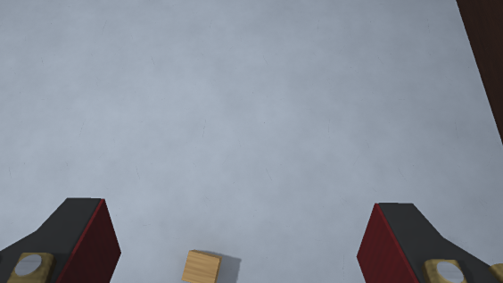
The fingertips would draw even with the block after a forward move of 5.3 inches.
Centering the claw on the block means moving it 1.6 inches left and 9.0 inches down.
To line the gripper up with the surface at (x=445, y=235), it should move 9.7 inches right and 9.1 inches down.
To center on the surface at (x=369, y=87), the arm must translate right.
The left-right offset of the surface at (x=331, y=270) with respect to the end effector is 4.2 inches right.
The fingertips would draw even with the surface at (x=369, y=87) after a forward move of 13.5 inches.
